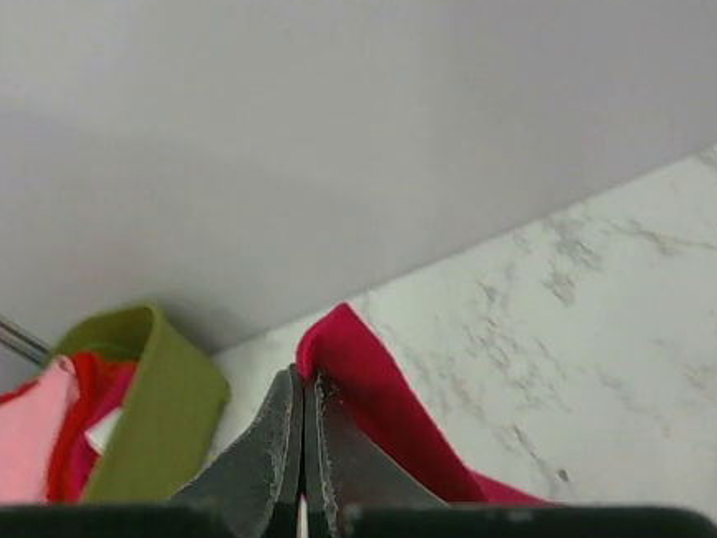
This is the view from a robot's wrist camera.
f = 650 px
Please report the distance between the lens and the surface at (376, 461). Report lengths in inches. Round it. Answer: 4 in
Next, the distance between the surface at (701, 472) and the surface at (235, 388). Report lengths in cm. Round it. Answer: 60 cm
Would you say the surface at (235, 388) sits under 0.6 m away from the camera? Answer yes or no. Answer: no
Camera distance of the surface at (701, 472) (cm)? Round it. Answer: 52 cm
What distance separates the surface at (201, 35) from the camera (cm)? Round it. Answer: 62 cm
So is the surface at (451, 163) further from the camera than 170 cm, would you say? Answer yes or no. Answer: no
